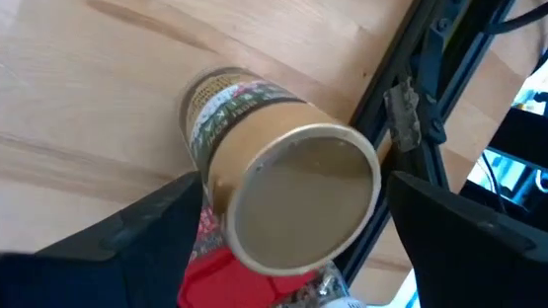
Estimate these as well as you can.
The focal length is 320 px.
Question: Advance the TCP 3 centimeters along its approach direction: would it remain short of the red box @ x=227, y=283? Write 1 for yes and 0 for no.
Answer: 0

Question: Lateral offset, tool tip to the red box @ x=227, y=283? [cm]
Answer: 3.0 centimeters to the left.

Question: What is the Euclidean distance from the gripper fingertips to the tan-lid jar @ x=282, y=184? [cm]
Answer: 0.7 centimeters.

